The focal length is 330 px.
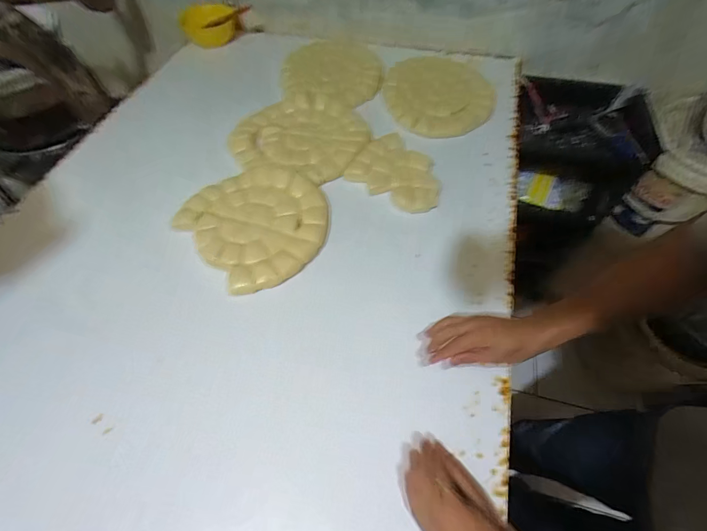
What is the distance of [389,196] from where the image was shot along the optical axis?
0.667m

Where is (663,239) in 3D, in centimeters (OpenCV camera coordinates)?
(94.6, -8.1, 101.7)

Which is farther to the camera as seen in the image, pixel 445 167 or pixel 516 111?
pixel 516 111

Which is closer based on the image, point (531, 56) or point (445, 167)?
point (445, 167)

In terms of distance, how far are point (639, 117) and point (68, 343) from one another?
1560mm

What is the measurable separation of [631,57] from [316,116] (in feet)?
2.887

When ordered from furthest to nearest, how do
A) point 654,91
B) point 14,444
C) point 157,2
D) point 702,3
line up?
1. point 157,2
2. point 654,91
3. point 702,3
4. point 14,444

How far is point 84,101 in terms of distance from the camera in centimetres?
83.7

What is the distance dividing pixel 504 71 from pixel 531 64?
86mm

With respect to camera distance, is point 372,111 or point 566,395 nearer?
point 372,111

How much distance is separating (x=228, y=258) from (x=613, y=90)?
1158 millimetres

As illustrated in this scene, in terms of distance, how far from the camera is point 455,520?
368 mm

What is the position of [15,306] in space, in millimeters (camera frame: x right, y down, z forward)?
(-653, 79, 647)

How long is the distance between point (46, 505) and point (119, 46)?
164.6 cm

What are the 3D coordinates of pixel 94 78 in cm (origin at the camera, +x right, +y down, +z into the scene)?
(-69.8, -50.4, 90.1)

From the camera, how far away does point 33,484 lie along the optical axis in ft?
1.885

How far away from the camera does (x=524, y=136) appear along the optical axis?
970 mm

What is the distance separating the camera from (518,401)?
48.44 inches

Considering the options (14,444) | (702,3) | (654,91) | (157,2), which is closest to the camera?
(14,444)

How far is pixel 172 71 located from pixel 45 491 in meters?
0.870

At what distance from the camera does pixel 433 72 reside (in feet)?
2.905

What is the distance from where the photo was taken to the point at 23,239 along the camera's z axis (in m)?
0.677

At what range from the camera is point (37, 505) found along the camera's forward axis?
0.565 metres
